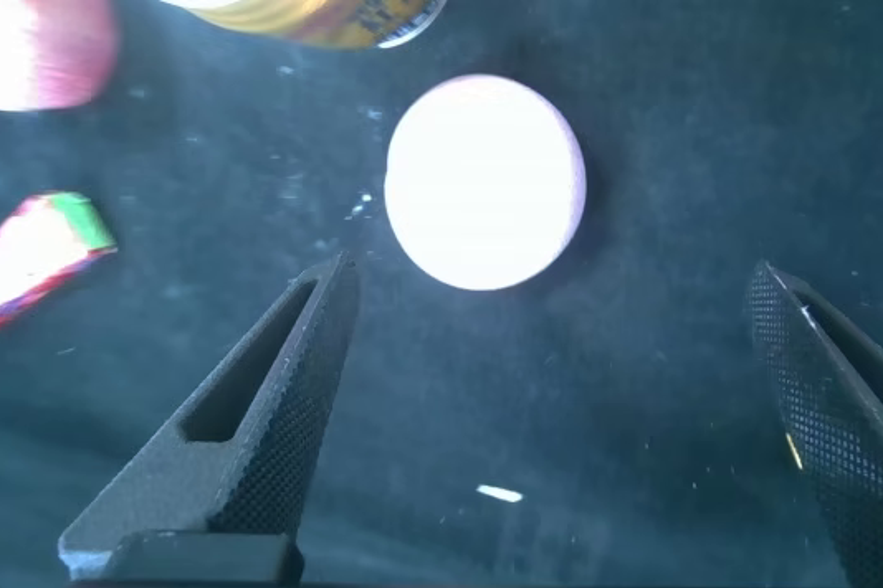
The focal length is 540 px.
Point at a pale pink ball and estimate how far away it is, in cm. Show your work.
Position in the image: (486, 182)
Endpoints: (485, 75), (485, 289)
Size in pixels = 289 - 75 = 214 px
True size: about 6.7 cm
Depth = focal length * true size / size in pixels = 540 * 6.7 / 214 = 16.9 cm
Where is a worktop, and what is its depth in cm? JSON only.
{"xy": [680, 149], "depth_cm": 18.6}
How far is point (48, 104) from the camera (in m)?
0.19
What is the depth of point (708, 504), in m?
0.24
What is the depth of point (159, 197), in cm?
23.2
